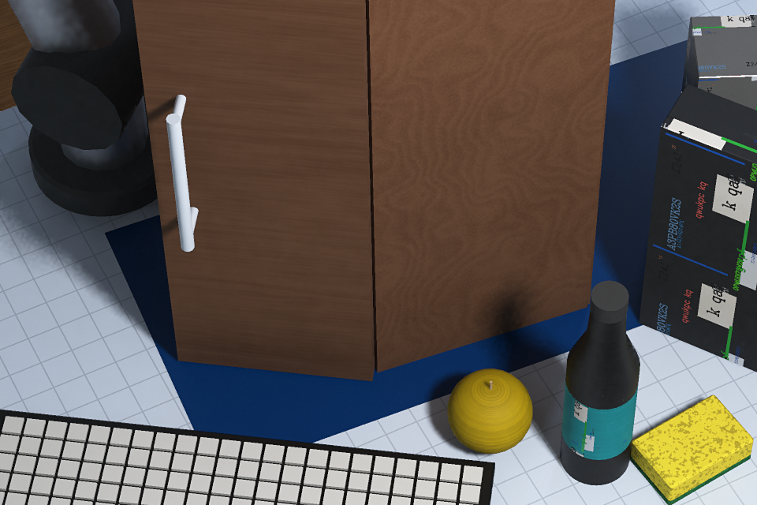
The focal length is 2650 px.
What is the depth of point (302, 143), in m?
2.08
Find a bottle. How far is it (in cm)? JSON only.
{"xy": [600, 392], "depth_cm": 214.9}
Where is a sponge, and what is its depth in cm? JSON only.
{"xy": [691, 450], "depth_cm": 224.3}
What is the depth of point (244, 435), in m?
2.28
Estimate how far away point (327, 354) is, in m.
2.30
